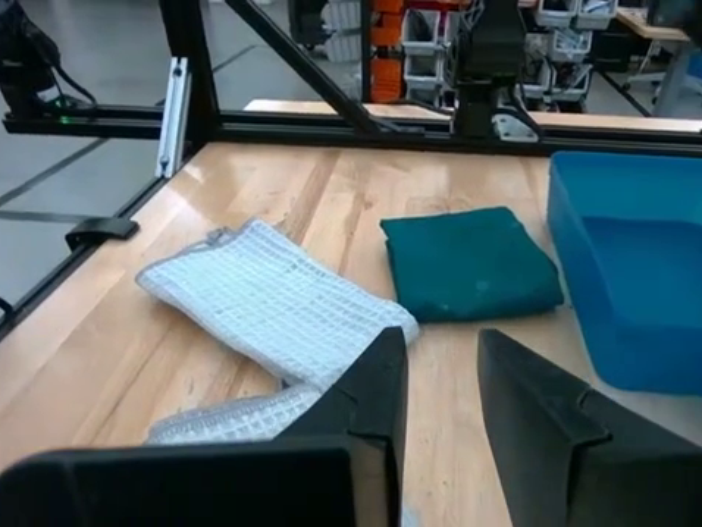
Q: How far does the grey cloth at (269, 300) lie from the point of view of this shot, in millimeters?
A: 354 millimeters.
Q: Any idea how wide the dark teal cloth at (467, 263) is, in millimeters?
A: 129 millimeters.
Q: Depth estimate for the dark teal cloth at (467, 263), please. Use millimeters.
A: 390 millimeters.
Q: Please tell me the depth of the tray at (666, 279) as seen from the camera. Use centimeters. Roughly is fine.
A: 42 centimeters.
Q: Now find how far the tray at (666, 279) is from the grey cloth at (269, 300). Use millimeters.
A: 340 millimeters.
